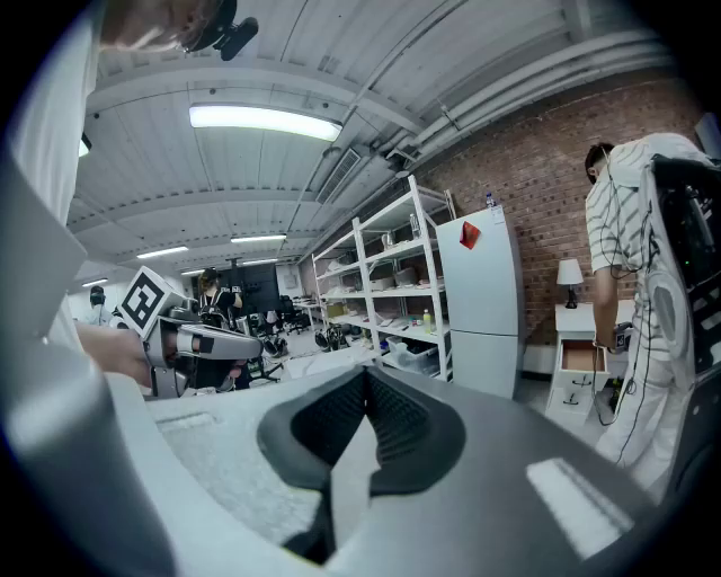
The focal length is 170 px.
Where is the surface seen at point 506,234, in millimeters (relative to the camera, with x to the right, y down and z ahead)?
(900, -305, 869)

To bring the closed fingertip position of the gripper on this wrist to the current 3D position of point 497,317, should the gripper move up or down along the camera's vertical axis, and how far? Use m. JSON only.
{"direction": "down", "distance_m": 0.180}

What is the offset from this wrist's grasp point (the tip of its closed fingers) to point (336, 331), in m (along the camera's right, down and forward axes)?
(-0.476, 0.806, 2.820)

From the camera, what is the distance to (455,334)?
1.27 m

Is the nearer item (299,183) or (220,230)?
(299,183)

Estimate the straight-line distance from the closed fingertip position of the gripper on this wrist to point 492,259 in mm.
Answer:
1236

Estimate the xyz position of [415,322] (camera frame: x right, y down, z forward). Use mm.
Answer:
(567, 435, 1804)

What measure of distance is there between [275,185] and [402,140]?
2.03m

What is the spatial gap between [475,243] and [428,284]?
23.32 inches

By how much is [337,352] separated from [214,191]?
3.06 metres

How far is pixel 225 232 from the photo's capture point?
348.7 centimetres

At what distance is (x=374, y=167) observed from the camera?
192.4 cm

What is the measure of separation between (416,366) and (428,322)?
43.4 centimetres

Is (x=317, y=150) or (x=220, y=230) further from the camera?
(x=220, y=230)

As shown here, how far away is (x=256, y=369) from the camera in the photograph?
2.22m

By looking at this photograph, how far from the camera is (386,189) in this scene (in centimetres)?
247.9

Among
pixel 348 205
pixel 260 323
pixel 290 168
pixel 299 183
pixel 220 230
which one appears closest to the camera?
pixel 290 168

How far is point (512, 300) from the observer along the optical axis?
894 mm

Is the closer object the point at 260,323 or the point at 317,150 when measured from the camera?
the point at 317,150

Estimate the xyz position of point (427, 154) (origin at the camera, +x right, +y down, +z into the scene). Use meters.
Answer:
(0.781, -1.571, 1.724)

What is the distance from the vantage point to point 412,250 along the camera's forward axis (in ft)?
5.77

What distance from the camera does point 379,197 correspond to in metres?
2.65

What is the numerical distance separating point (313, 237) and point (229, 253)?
3031 millimetres

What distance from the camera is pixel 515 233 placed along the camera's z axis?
1.23 m

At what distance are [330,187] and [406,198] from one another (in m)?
1.47

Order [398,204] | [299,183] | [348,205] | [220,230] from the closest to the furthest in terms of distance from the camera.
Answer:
[398,204]
[299,183]
[348,205]
[220,230]

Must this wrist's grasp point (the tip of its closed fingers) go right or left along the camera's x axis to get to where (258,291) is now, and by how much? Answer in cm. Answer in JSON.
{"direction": "left", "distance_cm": 153.1}
